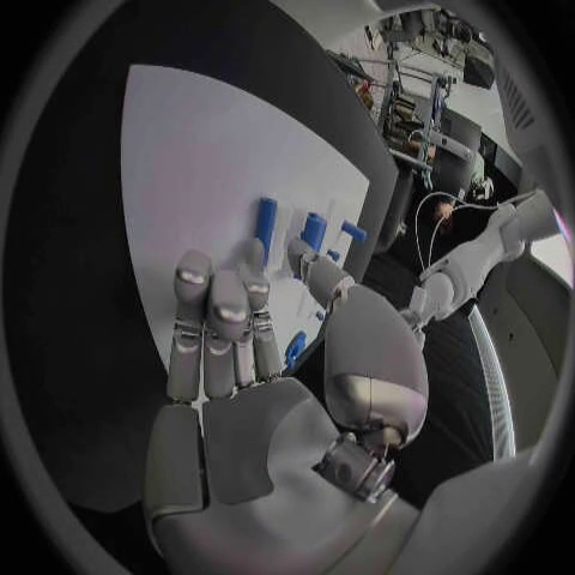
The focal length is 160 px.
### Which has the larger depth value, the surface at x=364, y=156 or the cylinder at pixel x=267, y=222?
The more distant is the surface at x=364, y=156.

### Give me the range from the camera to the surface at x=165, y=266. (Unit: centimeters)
That's 9.4 centimeters.

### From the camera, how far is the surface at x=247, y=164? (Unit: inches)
4.1 inches, roughly.

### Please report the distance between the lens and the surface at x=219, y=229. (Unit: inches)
4.5 inches.

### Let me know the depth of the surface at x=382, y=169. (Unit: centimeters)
Roughly 32.6 centimeters.

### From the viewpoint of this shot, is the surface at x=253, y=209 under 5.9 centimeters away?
No.

